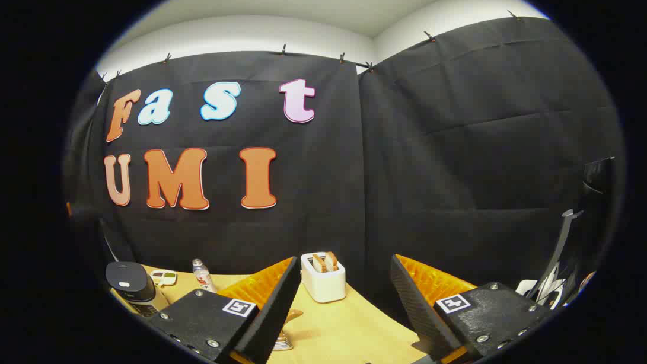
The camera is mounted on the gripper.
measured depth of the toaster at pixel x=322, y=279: 49.1 cm
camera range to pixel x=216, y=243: 69.6 cm
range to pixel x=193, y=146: 66.2 cm
